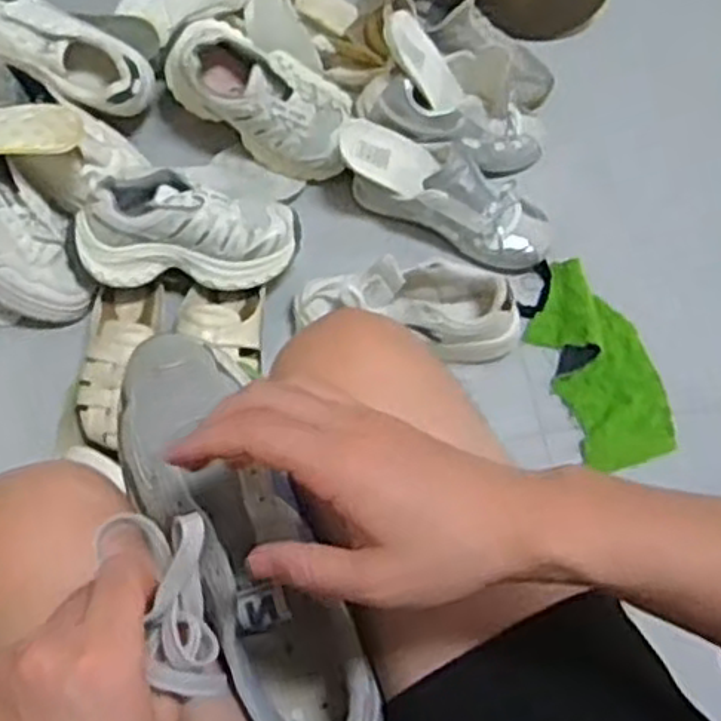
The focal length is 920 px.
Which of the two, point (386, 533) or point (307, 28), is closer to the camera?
point (386, 533)

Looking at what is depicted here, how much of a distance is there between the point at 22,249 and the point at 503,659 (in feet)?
2.438

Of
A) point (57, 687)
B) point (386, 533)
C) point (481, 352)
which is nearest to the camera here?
point (57, 687)

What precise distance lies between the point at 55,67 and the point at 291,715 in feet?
2.735

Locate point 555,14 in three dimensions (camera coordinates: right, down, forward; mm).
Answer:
(269, -482, 1315)

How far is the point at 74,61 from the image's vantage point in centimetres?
110.7

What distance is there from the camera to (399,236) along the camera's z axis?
1.185 m

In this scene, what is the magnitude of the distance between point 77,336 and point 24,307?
100mm

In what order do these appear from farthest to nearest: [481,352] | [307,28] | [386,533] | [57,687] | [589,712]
[307,28]
[481,352]
[589,712]
[386,533]
[57,687]

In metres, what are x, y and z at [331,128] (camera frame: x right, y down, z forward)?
(-0.037, -0.283, 1.126)

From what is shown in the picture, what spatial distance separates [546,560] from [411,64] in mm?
814

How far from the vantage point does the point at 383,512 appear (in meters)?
0.388

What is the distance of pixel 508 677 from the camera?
50.5 cm

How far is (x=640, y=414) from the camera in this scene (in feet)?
3.571

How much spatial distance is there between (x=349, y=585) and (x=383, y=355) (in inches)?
8.16

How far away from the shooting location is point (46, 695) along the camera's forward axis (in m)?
0.344

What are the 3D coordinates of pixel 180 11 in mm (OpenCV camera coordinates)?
(-233, -450, 1175)

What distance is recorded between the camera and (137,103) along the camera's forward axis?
1.129m

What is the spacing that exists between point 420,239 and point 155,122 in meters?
0.394

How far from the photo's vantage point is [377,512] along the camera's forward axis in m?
0.389

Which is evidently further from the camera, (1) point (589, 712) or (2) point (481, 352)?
(2) point (481, 352)

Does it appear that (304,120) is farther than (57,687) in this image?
Yes

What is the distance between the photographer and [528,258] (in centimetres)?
115.2
